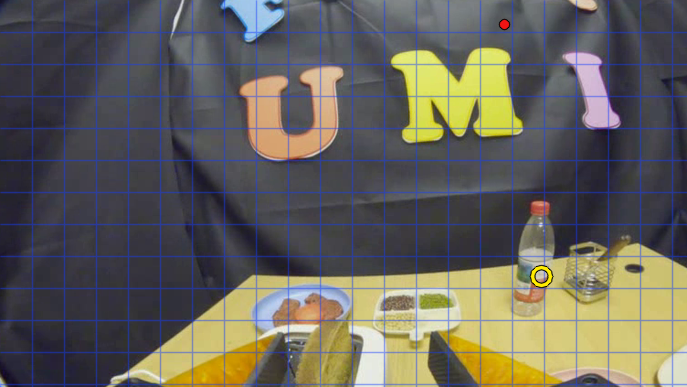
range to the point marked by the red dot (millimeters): 699
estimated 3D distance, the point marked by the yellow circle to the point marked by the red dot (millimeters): 884
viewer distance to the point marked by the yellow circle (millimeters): 397
